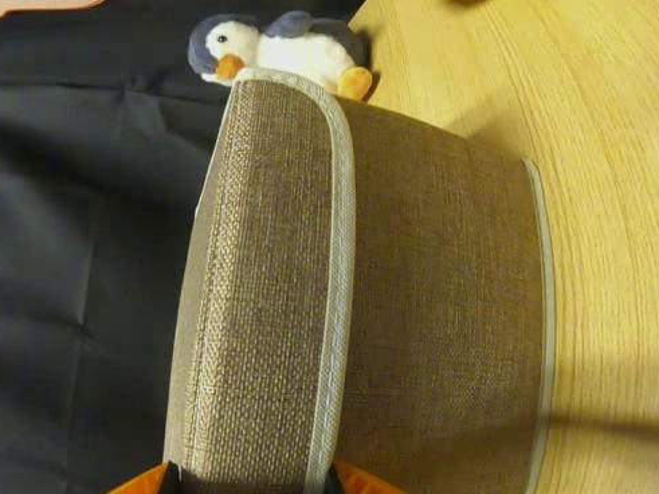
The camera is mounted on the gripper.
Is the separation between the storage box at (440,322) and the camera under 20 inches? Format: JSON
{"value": true}
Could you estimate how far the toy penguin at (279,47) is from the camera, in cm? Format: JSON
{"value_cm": 43.2}
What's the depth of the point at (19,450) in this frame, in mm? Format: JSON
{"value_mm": 622}
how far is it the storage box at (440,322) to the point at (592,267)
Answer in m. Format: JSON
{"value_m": 0.097}
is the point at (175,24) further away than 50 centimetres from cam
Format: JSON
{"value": true}
